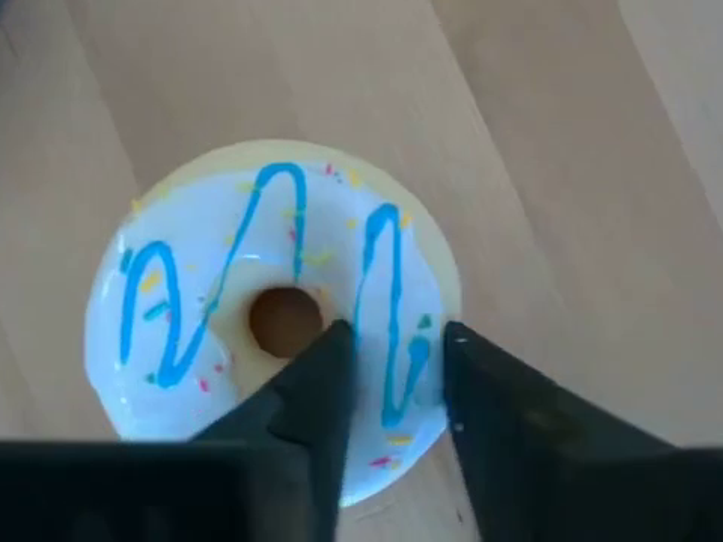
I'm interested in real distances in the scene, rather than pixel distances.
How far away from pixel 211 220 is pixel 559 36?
0.349ft

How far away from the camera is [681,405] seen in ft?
0.427

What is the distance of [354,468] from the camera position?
4.10 inches

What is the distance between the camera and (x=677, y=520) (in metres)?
0.041

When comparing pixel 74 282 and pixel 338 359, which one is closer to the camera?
pixel 338 359

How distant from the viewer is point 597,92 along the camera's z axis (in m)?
0.133

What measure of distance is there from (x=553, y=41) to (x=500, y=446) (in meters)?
0.112

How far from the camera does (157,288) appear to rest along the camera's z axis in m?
0.104

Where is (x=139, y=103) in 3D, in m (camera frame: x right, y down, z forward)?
(-0.060, -0.045, 0.130)

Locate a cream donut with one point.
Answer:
(199,347)

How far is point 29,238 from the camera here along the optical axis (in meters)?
0.128

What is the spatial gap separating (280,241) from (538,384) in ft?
0.194

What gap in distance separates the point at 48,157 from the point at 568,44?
0.476 feet

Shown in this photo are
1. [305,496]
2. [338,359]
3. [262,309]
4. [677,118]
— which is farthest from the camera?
[677,118]

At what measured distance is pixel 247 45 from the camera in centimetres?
13.2

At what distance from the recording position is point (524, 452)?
67 mm

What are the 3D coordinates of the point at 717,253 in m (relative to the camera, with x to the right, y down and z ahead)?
(0.097, -0.005, 0.132)

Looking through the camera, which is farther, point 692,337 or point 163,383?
point 692,337
